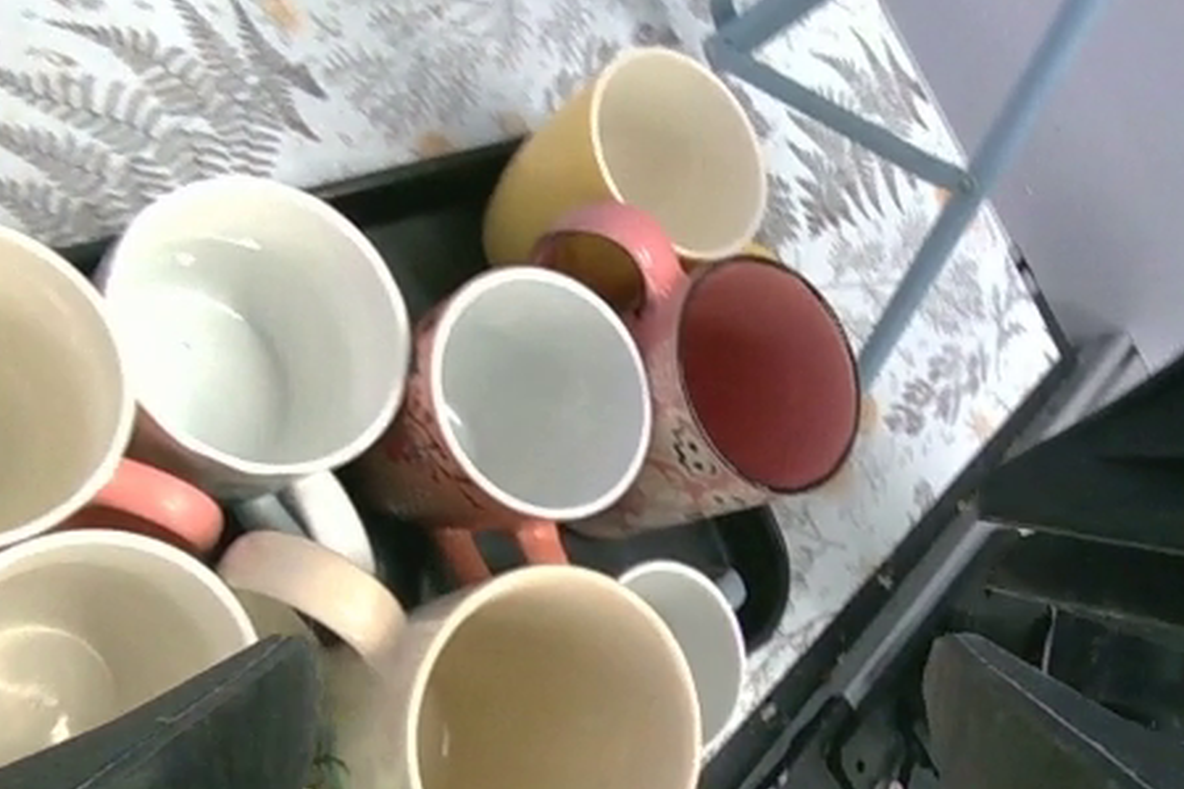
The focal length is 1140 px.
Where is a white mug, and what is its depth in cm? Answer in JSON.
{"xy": [256, 303], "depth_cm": 38.9}
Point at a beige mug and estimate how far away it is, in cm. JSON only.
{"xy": [511, 714], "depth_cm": 35.6}
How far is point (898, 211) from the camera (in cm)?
64.9
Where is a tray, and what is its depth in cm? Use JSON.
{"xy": [419, 201], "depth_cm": 45.1}
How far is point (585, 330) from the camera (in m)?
0.381
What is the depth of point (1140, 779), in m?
0.093
